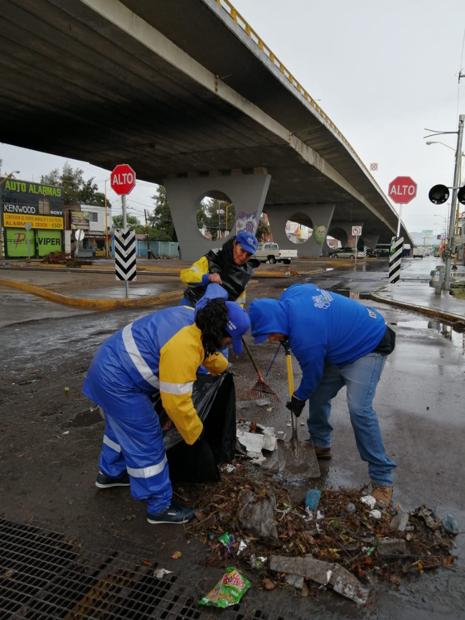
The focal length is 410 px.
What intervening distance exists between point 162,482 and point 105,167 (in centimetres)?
2365

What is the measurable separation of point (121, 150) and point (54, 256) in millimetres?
9604

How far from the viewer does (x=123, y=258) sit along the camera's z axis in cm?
991

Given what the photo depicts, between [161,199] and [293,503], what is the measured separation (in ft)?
215

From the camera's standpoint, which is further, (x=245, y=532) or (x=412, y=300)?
(x=412, y=300)

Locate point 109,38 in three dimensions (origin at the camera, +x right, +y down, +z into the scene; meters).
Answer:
(-2.90, -6.39, 9.62)

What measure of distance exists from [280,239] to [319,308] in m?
38.3

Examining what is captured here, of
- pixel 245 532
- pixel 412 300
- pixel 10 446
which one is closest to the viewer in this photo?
pixel 245 532

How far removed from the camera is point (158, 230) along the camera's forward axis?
2411 inches

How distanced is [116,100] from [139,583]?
47.3ft

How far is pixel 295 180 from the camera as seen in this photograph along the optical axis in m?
26.6

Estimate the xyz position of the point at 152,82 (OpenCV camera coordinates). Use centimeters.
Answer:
(-236, -670, 1205)

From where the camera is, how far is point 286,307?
243cm

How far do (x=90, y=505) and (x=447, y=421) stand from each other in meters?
3.10

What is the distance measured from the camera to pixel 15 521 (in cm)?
235

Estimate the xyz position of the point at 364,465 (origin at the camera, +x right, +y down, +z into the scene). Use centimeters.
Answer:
(96, 112, 295)

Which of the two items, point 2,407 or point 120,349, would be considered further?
point 2,407

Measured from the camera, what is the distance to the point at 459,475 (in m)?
2.83

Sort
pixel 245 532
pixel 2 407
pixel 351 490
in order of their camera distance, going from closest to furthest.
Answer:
pixel 245 532
pixel 351 490
pixel 2 407

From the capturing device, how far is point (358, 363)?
8.20 ft

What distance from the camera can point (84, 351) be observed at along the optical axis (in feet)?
19.3

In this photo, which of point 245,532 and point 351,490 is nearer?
point 245,532

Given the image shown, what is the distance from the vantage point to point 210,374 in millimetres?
2793
